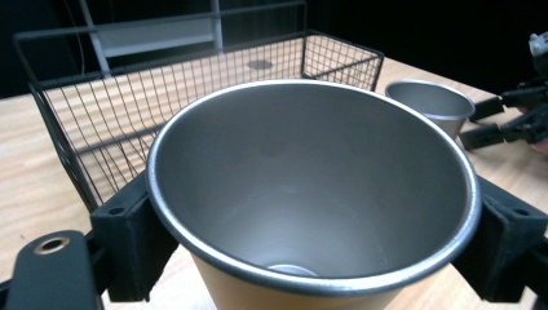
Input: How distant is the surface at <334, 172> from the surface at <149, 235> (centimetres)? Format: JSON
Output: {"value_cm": 7.4}
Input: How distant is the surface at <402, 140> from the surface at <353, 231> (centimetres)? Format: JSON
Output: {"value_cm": 5.1}
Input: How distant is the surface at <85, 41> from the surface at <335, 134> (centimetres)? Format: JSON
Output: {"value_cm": 204.7}
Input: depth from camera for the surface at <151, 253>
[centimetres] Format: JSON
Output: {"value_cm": 7.1}
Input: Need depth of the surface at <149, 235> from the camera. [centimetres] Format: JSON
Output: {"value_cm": 7.0}
